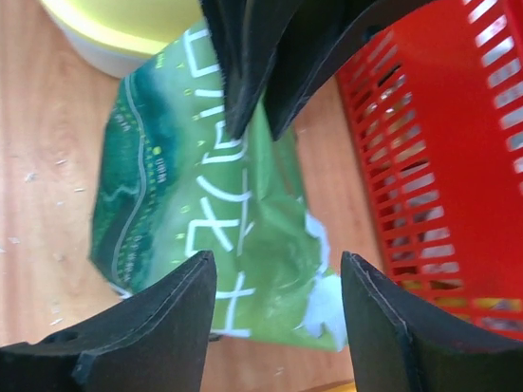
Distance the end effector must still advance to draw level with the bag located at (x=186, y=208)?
55mm.
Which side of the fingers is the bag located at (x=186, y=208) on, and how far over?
Left by 42mm.
